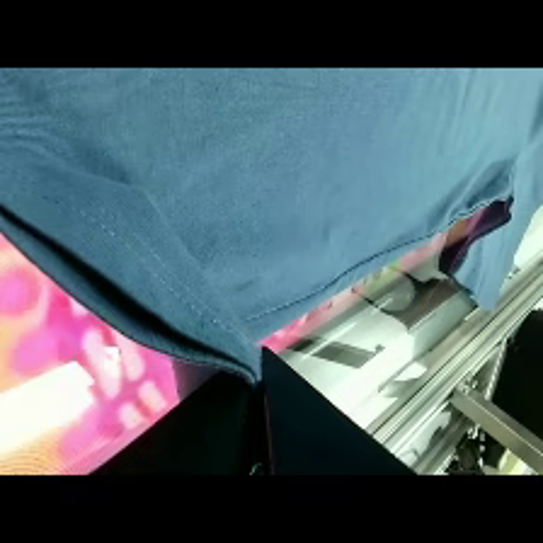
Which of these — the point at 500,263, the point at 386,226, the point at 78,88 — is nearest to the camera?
the point at 78,88

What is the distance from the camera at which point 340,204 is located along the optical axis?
0.329 metres

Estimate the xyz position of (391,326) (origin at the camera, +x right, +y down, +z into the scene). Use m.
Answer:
(0.104, 0.034, 0.437)

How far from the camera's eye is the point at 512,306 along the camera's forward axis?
0.664 meters

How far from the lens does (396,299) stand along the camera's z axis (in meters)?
0.438

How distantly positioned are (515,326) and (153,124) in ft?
1.793

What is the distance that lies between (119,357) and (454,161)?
286 mm

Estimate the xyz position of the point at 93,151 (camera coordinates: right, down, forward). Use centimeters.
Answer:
(-5.6, -4.5, 20.3)

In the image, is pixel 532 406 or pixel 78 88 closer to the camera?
pixel 78 88

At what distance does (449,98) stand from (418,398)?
26.4cm

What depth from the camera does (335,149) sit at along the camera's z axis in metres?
0.306

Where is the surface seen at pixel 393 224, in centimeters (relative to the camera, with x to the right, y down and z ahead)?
(9.3, -3.7, 38.3)

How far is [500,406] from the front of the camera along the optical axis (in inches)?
27.14

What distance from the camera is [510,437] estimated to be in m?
0.502

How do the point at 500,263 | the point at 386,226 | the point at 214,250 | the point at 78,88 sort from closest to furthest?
the point at 78,88
the point at 214,250
the point at 386,226
the point at 500,263

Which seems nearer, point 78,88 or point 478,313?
point 78,88

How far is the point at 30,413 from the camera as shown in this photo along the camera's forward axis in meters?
0.227

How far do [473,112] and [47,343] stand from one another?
332 millimetres

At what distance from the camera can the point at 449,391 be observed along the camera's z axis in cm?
53.6

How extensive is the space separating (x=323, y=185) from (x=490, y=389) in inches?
18.20

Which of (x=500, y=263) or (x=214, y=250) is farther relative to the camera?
(x=500, y=263)

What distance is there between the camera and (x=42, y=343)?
0.718 feet
